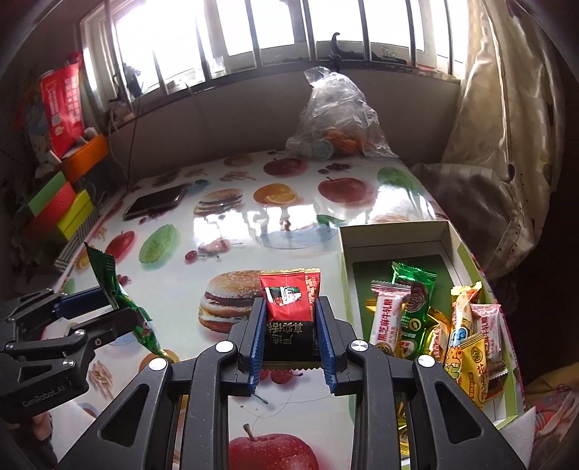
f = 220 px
Q1. Give me the depth of the green-sided box located at (394, 235).
A1. 9.6 inches

Q2. What's the z-distance of the red-and-black snack packet located at (291, 311) from the camera?
A2. 4.5 inches

Q3. Please tell me whether the spot at pixel (105, 180) or the spot at pixel (335, 224) is farther from the camera.
A3. the spot at pixel (105, 180)

Q4. Depth-wise, which is further back, the spot at pixel (198, 159) or the spot at pixel (411, 237)?
A4. the spot at pixel (198, 159)

